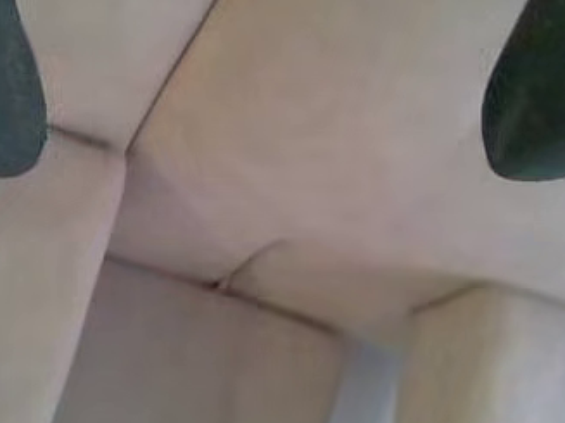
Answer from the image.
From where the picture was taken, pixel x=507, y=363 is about 94.2 cm away.
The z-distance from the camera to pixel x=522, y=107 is 9.6 cm.
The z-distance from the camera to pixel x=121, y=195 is 89.7 cm.
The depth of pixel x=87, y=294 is 83.5 cm.
